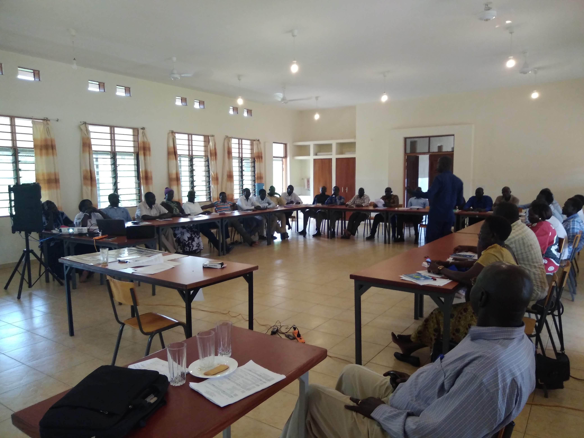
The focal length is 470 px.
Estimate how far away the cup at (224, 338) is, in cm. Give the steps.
Endpoints: (224, 320), (223, 356)
True size ≈ 14.6 cm
Size in pixels = √((224 - 223)² + (356 - 320)²) = 36 px
Distance = focal length · true size / size in pixels = 470 · 14.6 / 36 = 190.6 cm
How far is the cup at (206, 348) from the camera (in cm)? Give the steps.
Endpoints: (205, 330), (205, 371)
True size ≈ 16.1 cm
Size in pixels = 371 - 330 = 41 px
Distance = focal length · true size / size in pixels = 470 · 16.1 / 41 = 184.6 cm
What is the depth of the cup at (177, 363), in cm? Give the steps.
Endpoints: (176, 342), (176, 385)
True size ≈ 15.4 cm
Size in pixels = 385 - 342 = 43 px
Distance = focal length · true size / size in pixels = 470 · 15.4 / 43 = 168.3 cm
